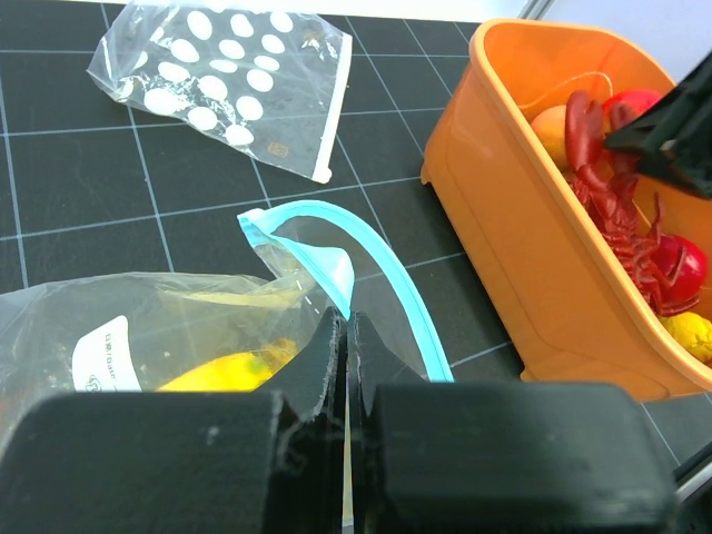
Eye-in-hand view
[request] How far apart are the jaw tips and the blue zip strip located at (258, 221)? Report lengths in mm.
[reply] 82 mm
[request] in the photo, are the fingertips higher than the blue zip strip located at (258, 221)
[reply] no
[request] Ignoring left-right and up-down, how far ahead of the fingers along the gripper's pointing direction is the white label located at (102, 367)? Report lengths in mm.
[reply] 67 mm
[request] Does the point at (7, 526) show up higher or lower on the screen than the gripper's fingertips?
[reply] lower
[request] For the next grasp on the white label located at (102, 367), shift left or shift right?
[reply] left
